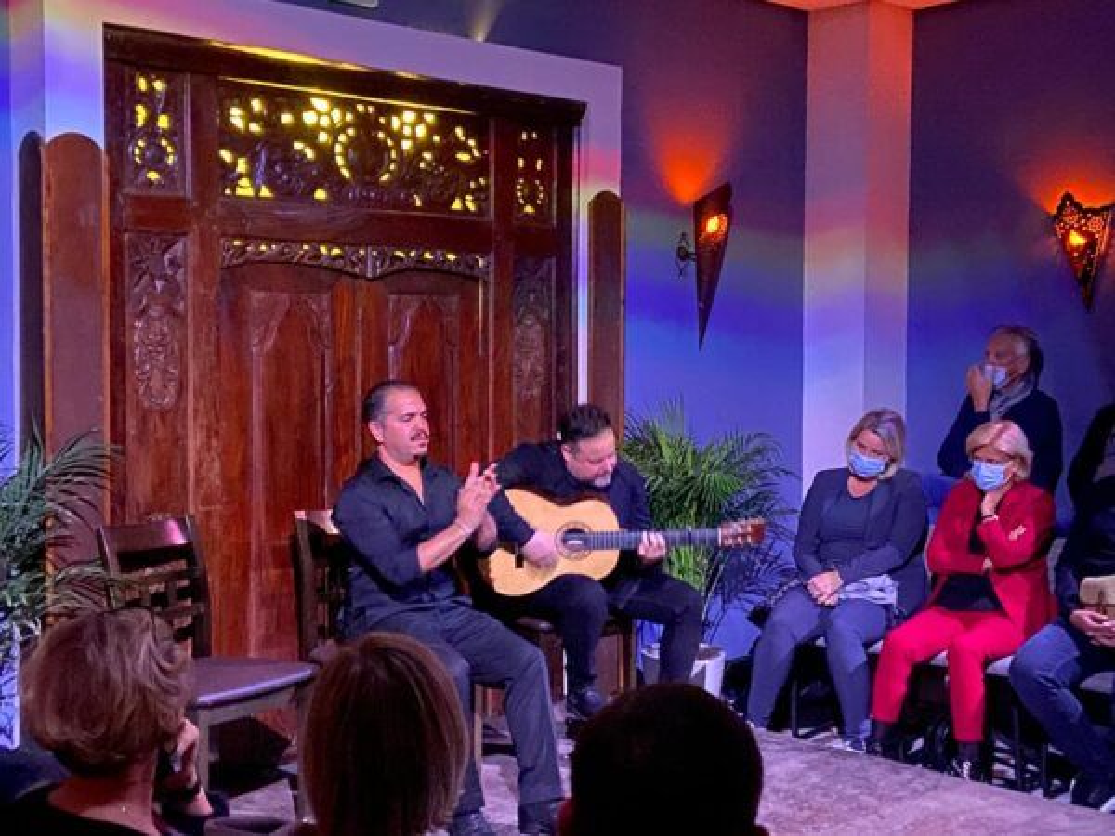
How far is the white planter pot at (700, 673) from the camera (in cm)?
616.2
